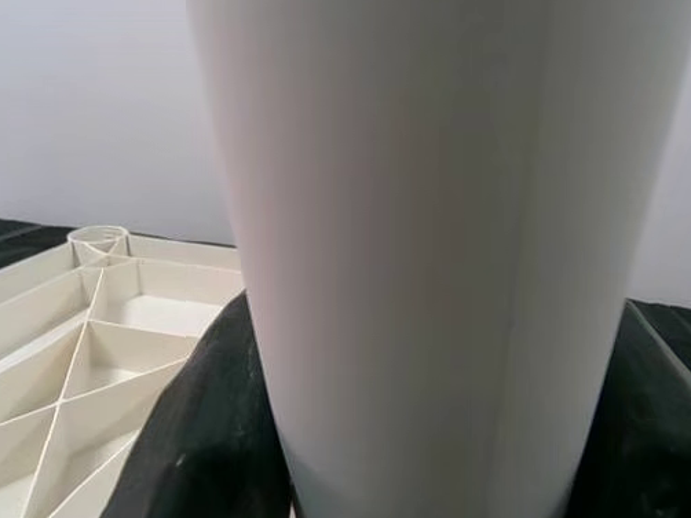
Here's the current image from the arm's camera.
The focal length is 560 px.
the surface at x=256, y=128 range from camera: 5 centimeters
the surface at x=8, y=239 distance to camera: 60 centimeters
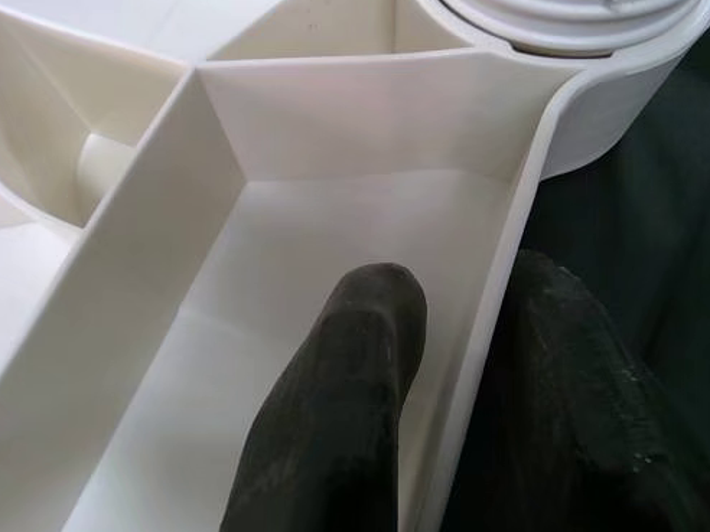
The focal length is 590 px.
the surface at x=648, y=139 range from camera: 13 centimeters
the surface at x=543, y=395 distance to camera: 7 centimeters
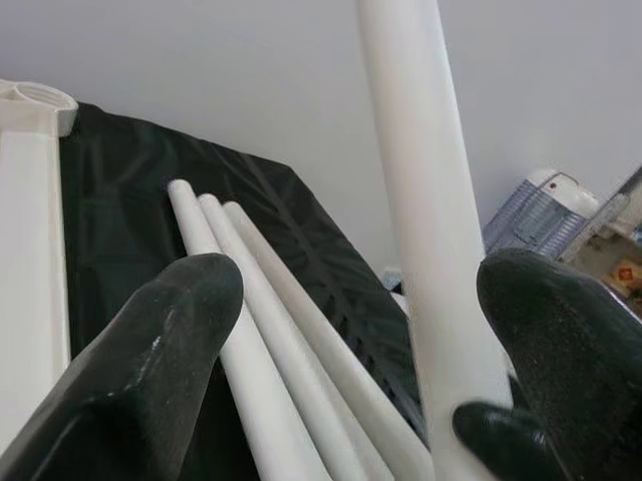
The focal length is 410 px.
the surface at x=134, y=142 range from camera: 51 centimeters
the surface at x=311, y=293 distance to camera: 43 centimeters
